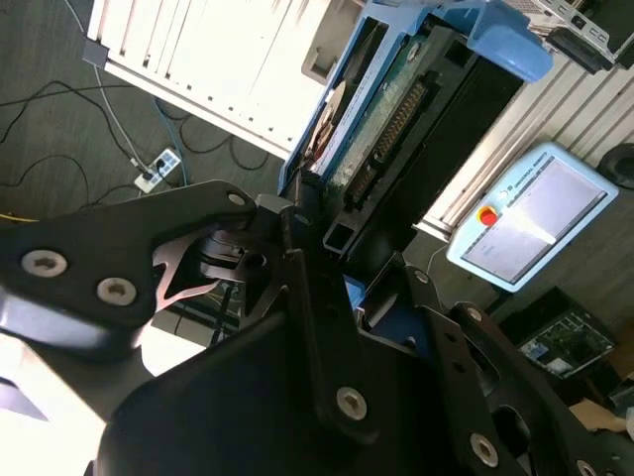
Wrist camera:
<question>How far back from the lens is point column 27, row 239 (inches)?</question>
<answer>Its depth is about 2.8 in.</answer>
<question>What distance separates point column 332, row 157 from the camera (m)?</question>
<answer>Somewhere near 0.153 m.</answer>
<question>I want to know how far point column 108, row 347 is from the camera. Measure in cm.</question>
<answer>It's roughly 6.7 cm from the lens.</answer>
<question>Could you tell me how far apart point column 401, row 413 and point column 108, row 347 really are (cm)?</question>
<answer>About 5.7 cm.</answer>
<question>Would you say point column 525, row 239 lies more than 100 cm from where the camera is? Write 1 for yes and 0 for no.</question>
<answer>0</answer>
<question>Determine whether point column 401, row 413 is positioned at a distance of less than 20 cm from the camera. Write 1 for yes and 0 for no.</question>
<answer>1</answer>
